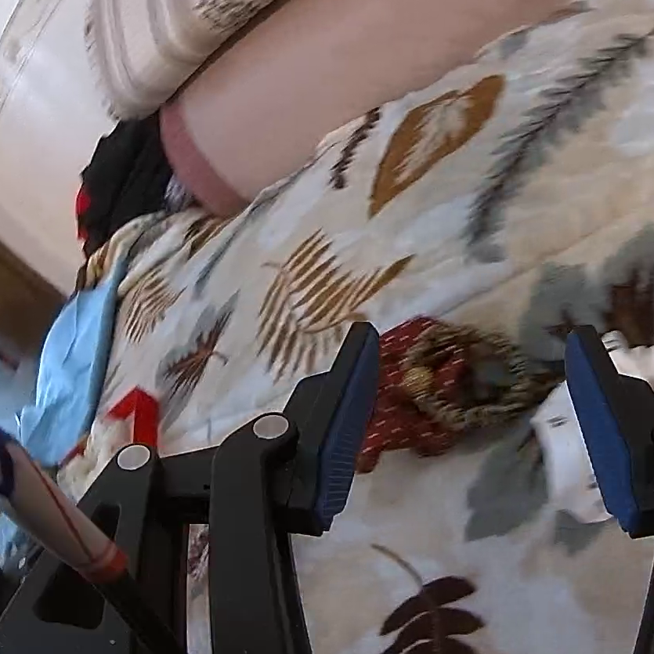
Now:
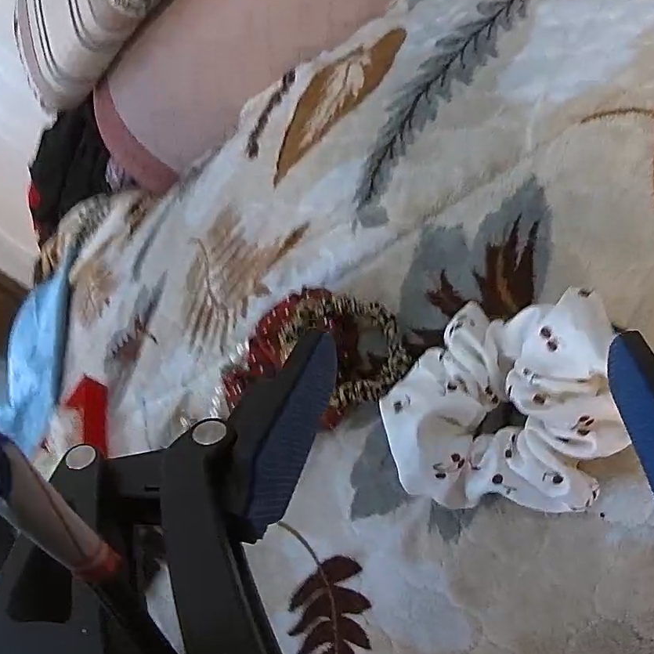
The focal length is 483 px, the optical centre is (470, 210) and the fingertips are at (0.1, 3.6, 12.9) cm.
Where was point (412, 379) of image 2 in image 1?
[555, 401]
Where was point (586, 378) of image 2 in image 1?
out of view
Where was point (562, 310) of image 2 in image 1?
out of view
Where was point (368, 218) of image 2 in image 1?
[482, 254]
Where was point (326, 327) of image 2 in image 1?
[454, 352]
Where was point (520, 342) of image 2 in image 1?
out of view
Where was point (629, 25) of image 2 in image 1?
out of view
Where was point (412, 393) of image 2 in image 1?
[562, 413]
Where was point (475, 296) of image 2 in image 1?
[603, 328]
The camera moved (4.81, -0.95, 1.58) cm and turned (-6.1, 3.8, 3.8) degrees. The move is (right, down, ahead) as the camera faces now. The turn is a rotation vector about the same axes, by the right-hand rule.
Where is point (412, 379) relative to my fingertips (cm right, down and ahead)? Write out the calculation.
Same point in image 1: (555, 401)
Lens distortion: too large to triangulate
Depth by eye ≈ 15.8 cm
Right of the camera ≈ -2.0 cm
Down from the camera ≈ 5.8 cm
Offset = (right, down, depth) - fingertips = (-2.0, 5.8, 15.8) - (0.1, 3.6, 12.9) = (-2.1, 2.2, 2.9) cm
Is that point where the fingertips would close? no
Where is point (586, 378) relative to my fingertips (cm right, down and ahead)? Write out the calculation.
Same point in image 1: out of view, so can't triangulate
Depth by eye ≈ 13.4 cm
Right of the camera ≈ 3.4 cm
Down from the camera ≈ 5.0 cm
Offset = (right, down, depth) - fingertips = (3.4, 5.0, 13.4) - (0.1, 3.6, 12.9) = (3.3, 1.4, 0.5) cm
Is that point where the fingertips would close? maybe
